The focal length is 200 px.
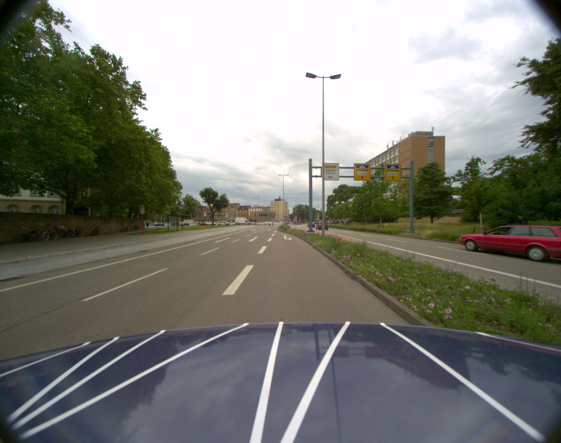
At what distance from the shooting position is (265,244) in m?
14.8

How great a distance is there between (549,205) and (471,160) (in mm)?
17057

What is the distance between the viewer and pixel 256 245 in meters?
14.4

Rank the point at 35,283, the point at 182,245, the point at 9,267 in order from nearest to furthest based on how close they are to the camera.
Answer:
the point at 35,283
the point at 9,267
the point at 182,245

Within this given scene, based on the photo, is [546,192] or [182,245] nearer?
[182,245]

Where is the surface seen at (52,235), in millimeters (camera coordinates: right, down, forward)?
(-19089, 998, 16437)

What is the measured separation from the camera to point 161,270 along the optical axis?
7459 millimetres

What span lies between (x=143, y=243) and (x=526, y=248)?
23.5m

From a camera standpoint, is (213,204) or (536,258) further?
(213,204)

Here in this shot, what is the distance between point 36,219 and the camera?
15.5 m

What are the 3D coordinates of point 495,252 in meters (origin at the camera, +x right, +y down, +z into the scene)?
(9.71, 1.31, 8.94)

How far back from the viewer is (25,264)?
355 inches

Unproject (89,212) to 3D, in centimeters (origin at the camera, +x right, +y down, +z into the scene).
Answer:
(-4316, -243, 4435)

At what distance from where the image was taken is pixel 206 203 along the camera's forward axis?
56.2 metres

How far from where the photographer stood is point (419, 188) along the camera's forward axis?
1363 inches

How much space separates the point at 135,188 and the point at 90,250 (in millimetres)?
13002

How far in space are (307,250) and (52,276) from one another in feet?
35.0

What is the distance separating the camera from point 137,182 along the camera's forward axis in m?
22.9

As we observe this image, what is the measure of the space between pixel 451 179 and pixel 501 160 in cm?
879

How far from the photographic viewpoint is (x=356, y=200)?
5091cm

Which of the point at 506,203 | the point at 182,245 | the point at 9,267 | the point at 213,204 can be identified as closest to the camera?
the point at 9,267

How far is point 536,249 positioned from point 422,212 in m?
29.3

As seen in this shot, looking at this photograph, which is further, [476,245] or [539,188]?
[539,188]
